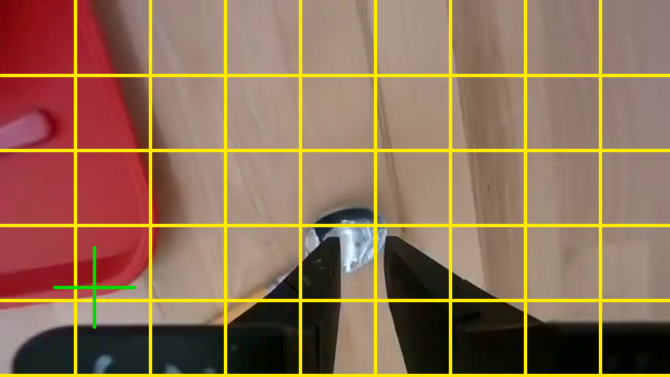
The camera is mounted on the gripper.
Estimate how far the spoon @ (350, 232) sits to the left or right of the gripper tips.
0.2 cm left
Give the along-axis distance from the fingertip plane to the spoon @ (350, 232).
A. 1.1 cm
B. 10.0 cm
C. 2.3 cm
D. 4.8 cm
B
